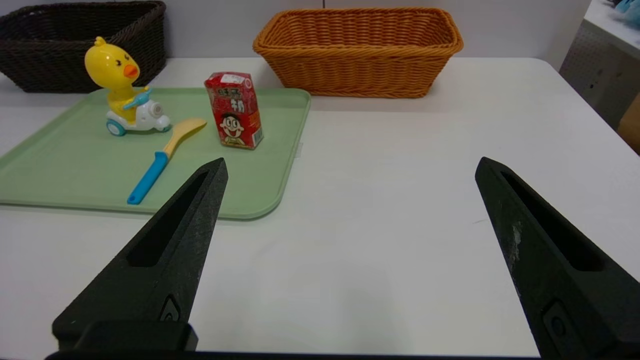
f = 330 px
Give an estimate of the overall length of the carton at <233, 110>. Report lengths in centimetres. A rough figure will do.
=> 9cm
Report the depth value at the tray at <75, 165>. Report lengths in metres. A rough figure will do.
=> 0.41m
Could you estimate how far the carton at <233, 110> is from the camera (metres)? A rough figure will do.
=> 0.38m
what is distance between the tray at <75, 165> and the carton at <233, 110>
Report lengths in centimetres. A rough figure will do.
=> 22cm
